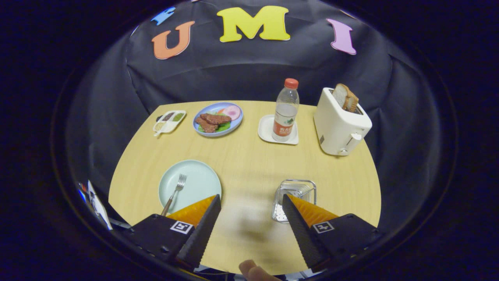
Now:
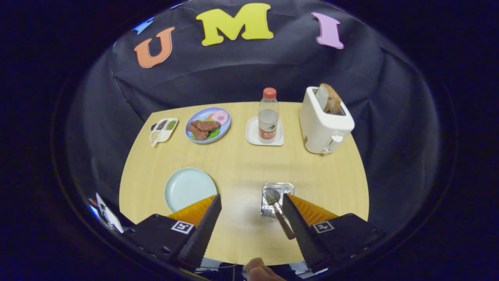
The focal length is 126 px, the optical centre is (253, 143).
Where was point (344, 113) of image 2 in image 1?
[361, 112]
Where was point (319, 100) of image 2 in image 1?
[337, 99]
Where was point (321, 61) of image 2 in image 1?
[334, 66]
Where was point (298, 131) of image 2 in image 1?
[313, 132]
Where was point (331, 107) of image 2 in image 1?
[349, 106]
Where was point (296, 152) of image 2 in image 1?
[311, 152]
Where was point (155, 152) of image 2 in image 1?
[157, 142]
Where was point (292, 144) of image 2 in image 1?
[307, 144]
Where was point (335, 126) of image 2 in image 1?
[354, 122]
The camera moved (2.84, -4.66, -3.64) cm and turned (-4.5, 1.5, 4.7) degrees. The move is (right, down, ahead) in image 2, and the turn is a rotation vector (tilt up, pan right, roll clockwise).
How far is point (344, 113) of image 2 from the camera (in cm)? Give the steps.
Same point in image 1: (361, 112)
Lens distortion: too large to triangulate
Depth ≈ 28.4 cm
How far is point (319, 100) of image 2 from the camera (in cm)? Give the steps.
Same point in image 1: (337, 99)
Lens distortion: too large to triangulate
Depth ≈ 34.6 cm
